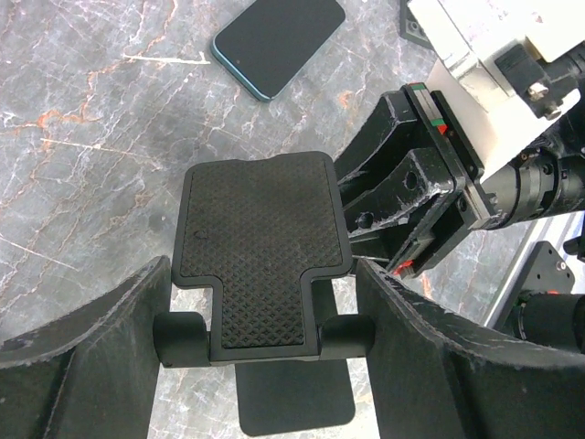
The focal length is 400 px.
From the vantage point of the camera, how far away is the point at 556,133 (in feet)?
0.678

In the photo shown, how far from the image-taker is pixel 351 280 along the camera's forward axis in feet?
1.171

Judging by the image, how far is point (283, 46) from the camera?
13.98 inches

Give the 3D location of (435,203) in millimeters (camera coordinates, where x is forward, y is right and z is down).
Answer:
(173, 62, -7)

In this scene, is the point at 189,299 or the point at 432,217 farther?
the point at 189,299

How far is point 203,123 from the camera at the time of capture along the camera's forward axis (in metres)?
0.317

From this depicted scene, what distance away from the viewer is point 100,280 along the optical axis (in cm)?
26.5

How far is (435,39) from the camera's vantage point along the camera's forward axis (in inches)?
5.47

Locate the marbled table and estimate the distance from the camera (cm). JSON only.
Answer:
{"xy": [19, 183], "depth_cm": 25.2}

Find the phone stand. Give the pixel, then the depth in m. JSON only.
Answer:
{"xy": [261, 233], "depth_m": 0.145}

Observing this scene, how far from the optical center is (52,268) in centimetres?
25.3

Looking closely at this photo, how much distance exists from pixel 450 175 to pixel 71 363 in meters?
0.151

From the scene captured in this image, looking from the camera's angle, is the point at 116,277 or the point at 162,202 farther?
the point at 162,202

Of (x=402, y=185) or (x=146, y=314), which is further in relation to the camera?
(x=402, y=185)

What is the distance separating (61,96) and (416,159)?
0.812 feet

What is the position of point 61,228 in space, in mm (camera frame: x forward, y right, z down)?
(260, -156, 6)

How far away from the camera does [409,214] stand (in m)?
0.182

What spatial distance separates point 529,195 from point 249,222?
0.495ft

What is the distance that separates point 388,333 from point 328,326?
0.021m
